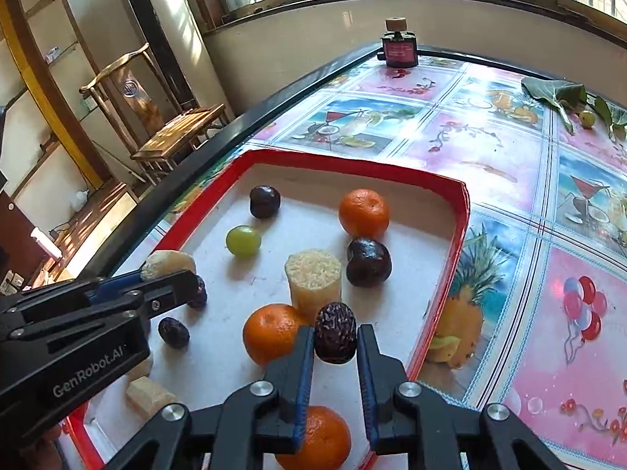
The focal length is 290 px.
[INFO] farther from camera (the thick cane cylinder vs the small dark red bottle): the small dark red bottle
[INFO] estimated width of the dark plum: 25 millimeters
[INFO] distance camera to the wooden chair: 1112 millimeters
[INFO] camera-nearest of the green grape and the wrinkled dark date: the wrinkled dark date
